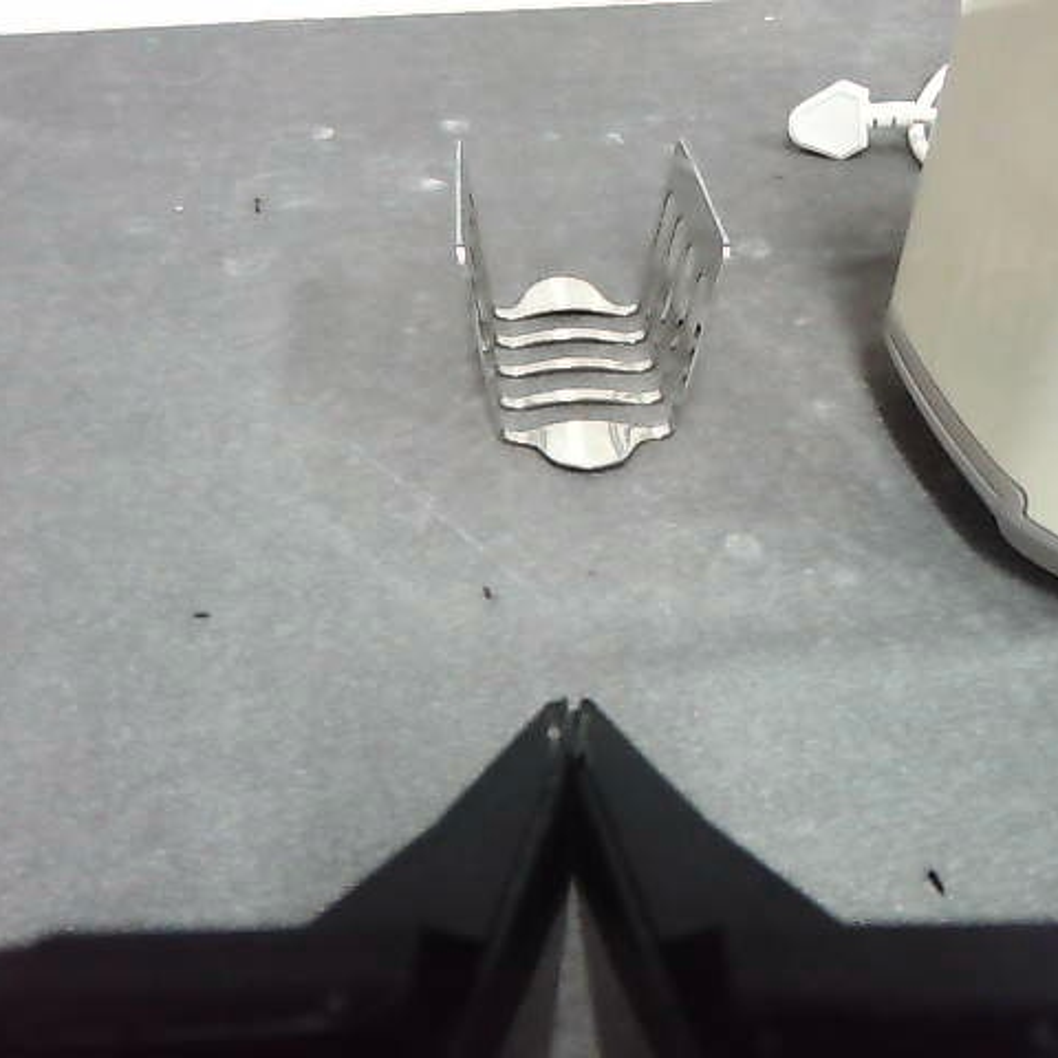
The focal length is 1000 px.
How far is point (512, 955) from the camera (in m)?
0.084
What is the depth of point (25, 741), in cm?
22.8
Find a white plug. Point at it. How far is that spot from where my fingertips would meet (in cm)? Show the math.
Where the fingertips would meet: pixel (569, 732), depth: about 13.3 cm
White plug: pixel (834, 122), depth: about 47.6 cm
Forward = object depth - fingertip depth = 47.6 - 13.3 = 34.3 cm
Right of the fingertips: about 12.5 cm
Down from the fingertips: about -22.0 cm
Straight-line distance = sqrt(forward^2 + right^2 + down^2) = sqrt(34.3^2 + 12.5^2 + (-22.0)^2) = 42.6 cm
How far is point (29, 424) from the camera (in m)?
0.318
